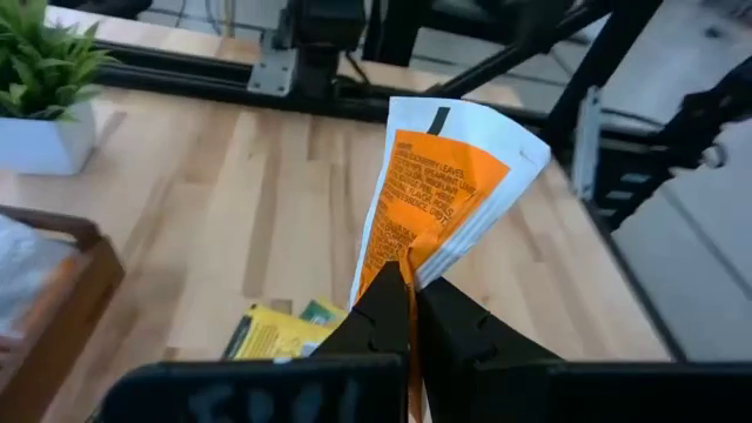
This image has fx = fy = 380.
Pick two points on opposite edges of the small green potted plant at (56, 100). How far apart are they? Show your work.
True span ≈ 12.8 cm
Endpoints: (56, 26), (56, 173)
Span in pixels = 173 - 26 = 147 px
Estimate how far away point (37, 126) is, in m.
0.30
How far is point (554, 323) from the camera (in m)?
0.36
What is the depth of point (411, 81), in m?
0.62
